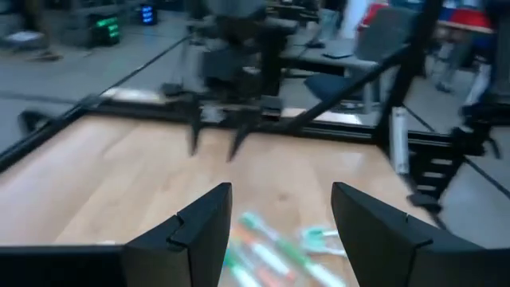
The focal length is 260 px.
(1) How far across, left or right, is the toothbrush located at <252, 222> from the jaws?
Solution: left: 0.019 m
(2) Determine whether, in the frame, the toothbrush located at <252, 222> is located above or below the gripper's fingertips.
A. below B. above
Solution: A
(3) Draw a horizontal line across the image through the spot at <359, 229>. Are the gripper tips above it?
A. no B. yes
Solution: B
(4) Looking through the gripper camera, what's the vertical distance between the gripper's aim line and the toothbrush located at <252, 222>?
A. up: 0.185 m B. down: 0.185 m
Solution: B
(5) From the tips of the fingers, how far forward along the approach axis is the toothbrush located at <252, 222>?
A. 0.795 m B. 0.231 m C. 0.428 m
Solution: B
